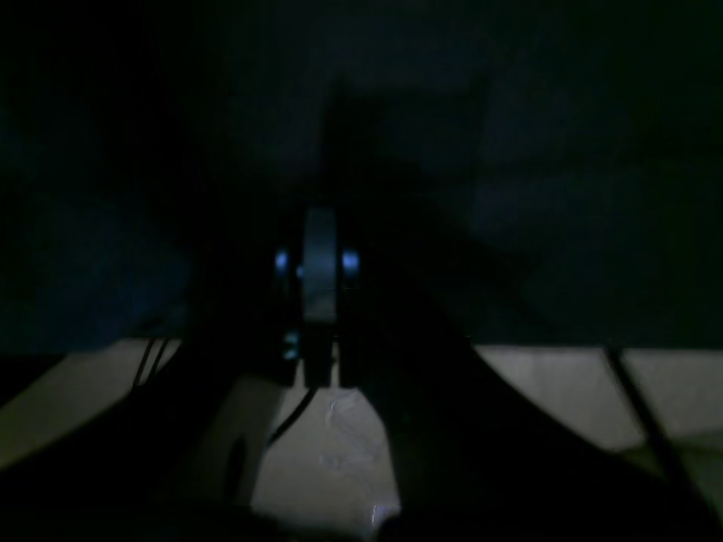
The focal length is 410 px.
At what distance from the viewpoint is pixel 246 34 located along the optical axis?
8.9 cm

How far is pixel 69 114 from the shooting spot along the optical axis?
99mm

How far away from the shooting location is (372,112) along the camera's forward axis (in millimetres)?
96

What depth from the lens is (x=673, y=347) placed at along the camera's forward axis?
0.409 ft

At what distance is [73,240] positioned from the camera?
0.11m

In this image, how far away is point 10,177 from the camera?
0.351 ft

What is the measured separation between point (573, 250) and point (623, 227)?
1.2cm

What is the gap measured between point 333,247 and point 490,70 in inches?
1.97

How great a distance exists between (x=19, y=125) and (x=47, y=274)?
0.04 metres

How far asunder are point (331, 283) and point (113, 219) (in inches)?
2.78

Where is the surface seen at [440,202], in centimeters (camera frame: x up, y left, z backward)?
(1.7, -2.0, -10.7)

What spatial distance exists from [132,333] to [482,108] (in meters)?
0.12

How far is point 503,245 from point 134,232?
0.336 feet

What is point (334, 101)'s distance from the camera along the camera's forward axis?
9.5 cm

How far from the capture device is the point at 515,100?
0.09 m

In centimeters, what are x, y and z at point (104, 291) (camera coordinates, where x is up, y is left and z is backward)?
(-0.6, 8.0, -12.1)

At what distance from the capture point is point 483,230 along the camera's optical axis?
11.0 centimetres

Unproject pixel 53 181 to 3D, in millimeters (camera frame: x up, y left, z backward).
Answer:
(25, 86, -107)
